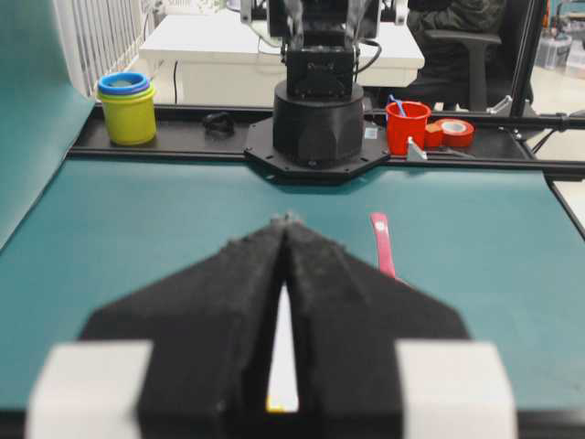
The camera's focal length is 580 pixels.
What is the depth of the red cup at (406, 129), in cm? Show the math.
True size ≈ 5.4 cm
Edges: (387, 127), (425, 131)
Size in pixels = √((425 − 387)² + (131 − 127)²) = 38 px
Depth = focal length × true size ÷ size in pixels = 580 × 5.4 ÷ 38 = 82.4 cm
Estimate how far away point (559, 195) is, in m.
0.74
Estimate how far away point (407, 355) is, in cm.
6.1
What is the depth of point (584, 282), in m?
0.59
